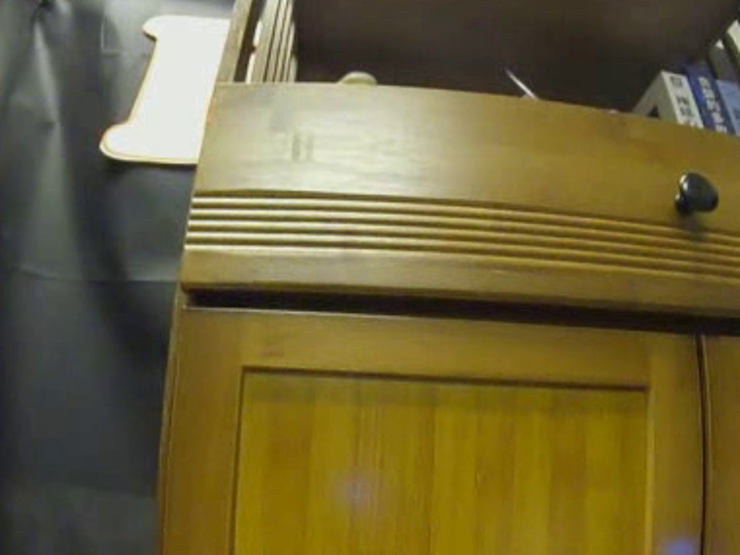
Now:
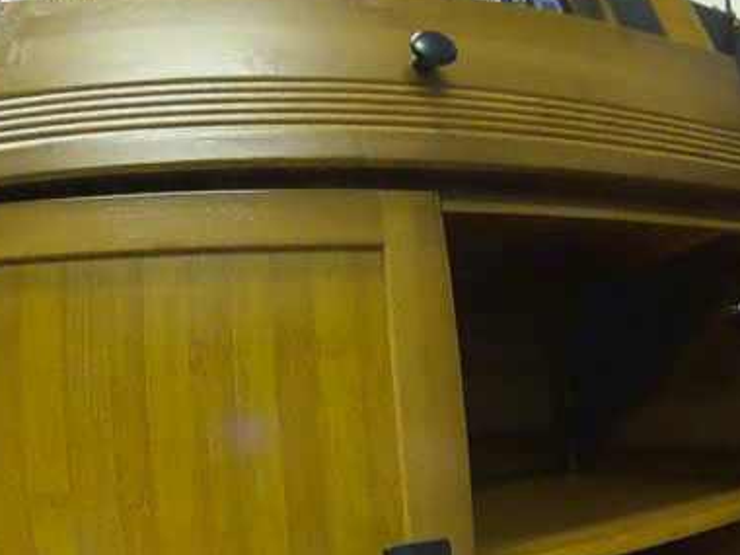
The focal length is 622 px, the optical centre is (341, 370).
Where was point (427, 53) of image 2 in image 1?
[690, 196]
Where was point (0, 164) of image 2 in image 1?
[291, 270]
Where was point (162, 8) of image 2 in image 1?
[432, 118]
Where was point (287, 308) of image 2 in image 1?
[563, 441]
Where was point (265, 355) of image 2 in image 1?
[542, 483]
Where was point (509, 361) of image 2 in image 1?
hidden
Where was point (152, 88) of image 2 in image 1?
[435, 208]
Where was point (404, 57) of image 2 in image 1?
[666, 197]
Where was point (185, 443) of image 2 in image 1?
out of view
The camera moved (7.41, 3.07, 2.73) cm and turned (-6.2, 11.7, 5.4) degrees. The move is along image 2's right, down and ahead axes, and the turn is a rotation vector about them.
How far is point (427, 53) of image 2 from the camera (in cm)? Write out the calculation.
Match in image 1: (690, 196)
Lens distortion: too large to triangulate
Estimated depth ~ 28.7 cm
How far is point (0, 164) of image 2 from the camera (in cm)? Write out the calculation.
Match in image 1: (291, 270)
Lens distortion: too large to triangulate
Estimated depth ~ 25.2 cm
